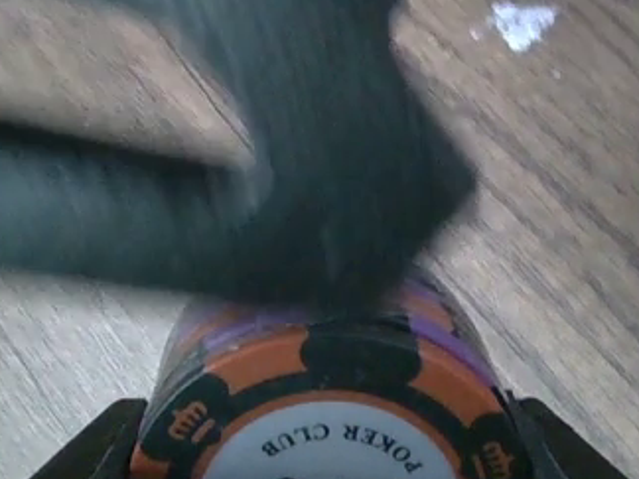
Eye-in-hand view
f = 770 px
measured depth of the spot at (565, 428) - 8.4cm
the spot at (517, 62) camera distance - 20.1cm
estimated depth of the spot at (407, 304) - 7.9cm
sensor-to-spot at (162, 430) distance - 7.4cm
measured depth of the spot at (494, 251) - 20.2cm
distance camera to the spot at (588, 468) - 7.5cm
